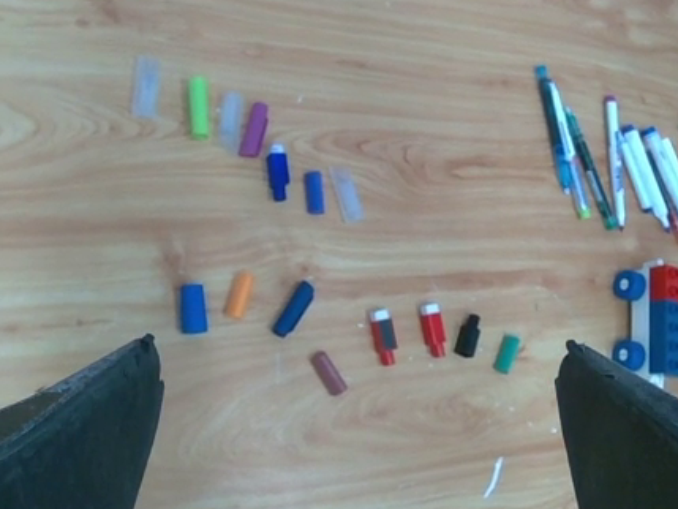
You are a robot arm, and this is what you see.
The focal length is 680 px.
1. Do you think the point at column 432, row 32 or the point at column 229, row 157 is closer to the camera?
The point at column 229, row 157.
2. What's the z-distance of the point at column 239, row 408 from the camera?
452 millimetres.
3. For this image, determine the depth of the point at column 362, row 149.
531 millimetres.
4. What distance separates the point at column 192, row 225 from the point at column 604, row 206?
379 millimetres.
